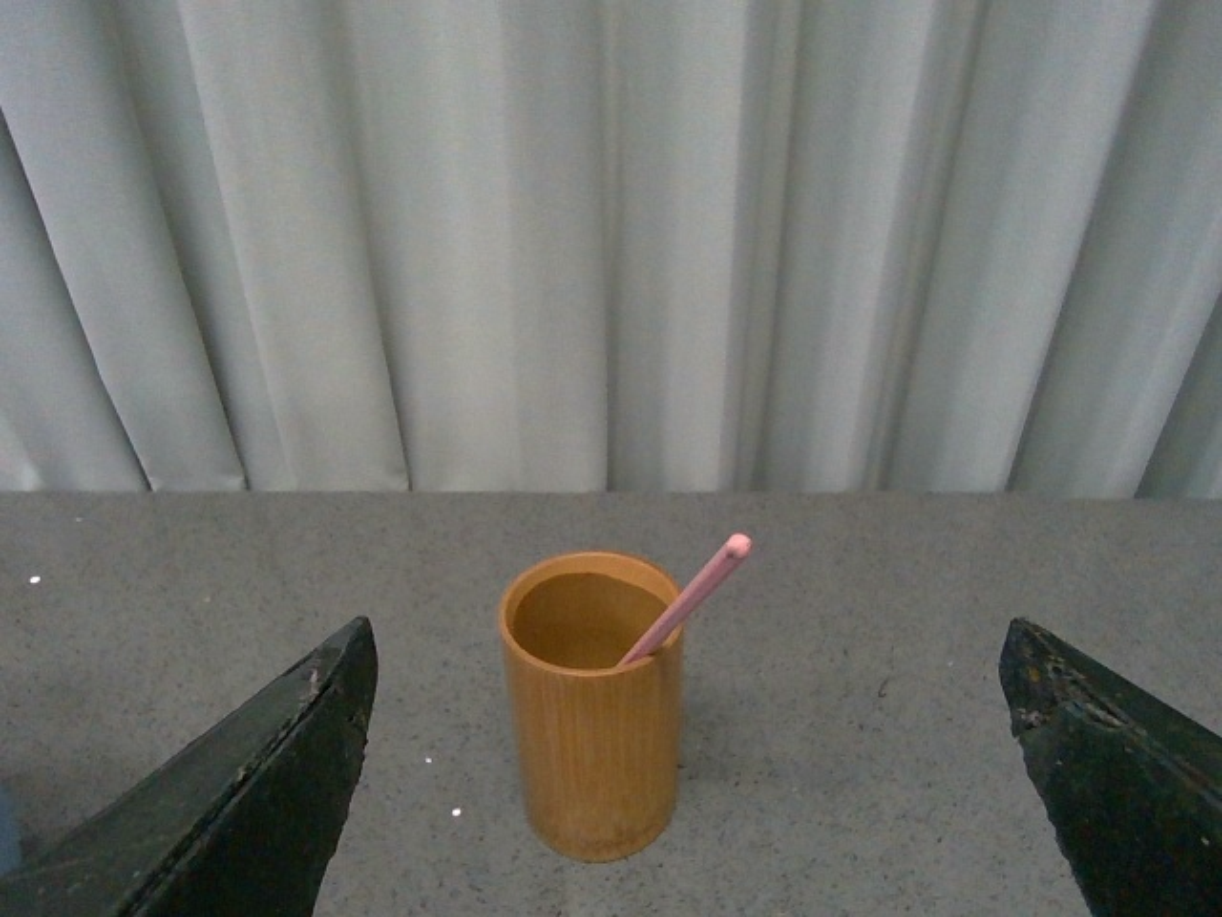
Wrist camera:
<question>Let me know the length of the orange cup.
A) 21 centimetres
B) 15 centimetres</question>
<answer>B</answer>
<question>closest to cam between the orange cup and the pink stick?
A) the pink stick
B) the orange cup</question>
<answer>A</answer>
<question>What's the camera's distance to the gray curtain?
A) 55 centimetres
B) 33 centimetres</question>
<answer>A</answer>
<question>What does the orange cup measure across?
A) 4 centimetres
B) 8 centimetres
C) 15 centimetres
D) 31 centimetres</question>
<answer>B</answer>
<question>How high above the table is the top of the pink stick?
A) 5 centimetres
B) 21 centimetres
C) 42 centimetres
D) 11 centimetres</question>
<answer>B</answer>
